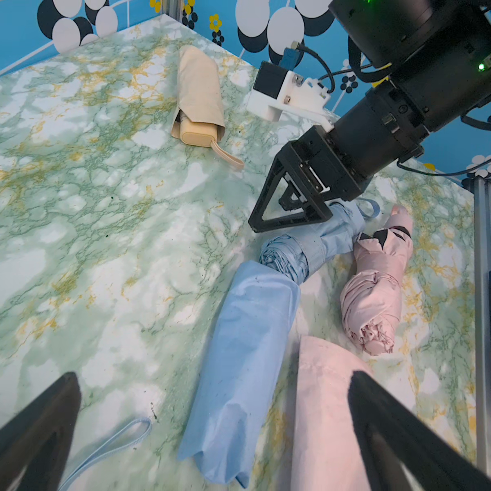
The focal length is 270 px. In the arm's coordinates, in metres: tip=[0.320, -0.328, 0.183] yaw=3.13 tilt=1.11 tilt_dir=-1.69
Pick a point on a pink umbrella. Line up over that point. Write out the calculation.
Pink umbrella: at (371, 300)
Going straight down, the gripper lands at: (167, 419)
Error right in the picture ≈ 0.185 m
Error up in the picture ≈ 0.090 m
Picture right, in the arm's axes = (cos(yaw), sin(yaw)) = (cos(3.13), sin(3.13)) = (-1.000, 0.012)
Picture up, in the arm's axes = (-sin(yaw), cos(yaw)) = (-0.012, -1.000)
Move = error right × picture right + error up × picture up = 0.185 × (-1.000, 0.012) + 0.090 × (-0.012, -1.000) = (-0.186, -0.088) m
New position = tip + move = (0.320, -0.328) + (-0.186, -0.088) = (0.134, -0.416) m
Length of the move = √((-0.186)² + (-0.088)²) = 0.206 m
Lined up to begin with (within 0.02 m)? 0.206 ≥ 0.02, so no
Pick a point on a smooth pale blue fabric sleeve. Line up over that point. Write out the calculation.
Smooth pale blue fabric sleeve: at (240, 369)
Going straight down, the gripper lands at: (167, 419)
Error right in the picture ≈ 0.053 m
Error up in the picture ≈ 0.031 m
Picture right, in the arm's axes = (cos(yaw), sin(yaw)) = (cos(3.13), sin(3.13)) = (-1.000, 0.012)
Picture up, in the arm's axes = (-sin(yaw), cos(yaw)) = (-0.012, -1.000)
Move = error right × picture right + error up × picture up = 0.053 × (-1.000, 0.012) + 0.031 × (-0.012, -1.000) = (-0.053, -0.030) m
New position = tip + move = (0.320, -0.328) + (-0.053, -0.030) = (0.267, -0.358) m
Length of the move = √((-0.053)² + (-0.030)²) = 0.061 m
Lined up to begin with (within 0.02 m)? 0.061 ≥ 0.02, so no
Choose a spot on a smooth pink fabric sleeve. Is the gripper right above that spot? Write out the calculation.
Smooth pink fabric sleeve: at (327, 466)
Going straight down, the gripper lands at: (167, 419)
Error right in the picture ≈ 0.118 m
Error up in the picture ≈ -0.028 m
Picture right, in the arm's axes = (cos(yaw), sin(yaw)) = (cos(3.13), sin(3.13)) = (-1.000, 0.012)
Picture up, in the arm's axes = (-sin(yaw), cos(yaw)) = (-0.012, -1.000)
Move = error right × picture right + error up × picture up = 0.118 × (-1.000, 0.012) + (-0.028) × (-0.012, -1.000) = (-0.118, 0.029) m
New position = tip + move = (0.320, -0.328) + (-0.118, 0.029) = (0.202, -0.299) m
Length of the move = √((-0.118)² + 0.029²) = 0.122 m
Lined up (within 0.02 m)? 0.122 ≥ 0.02, so no
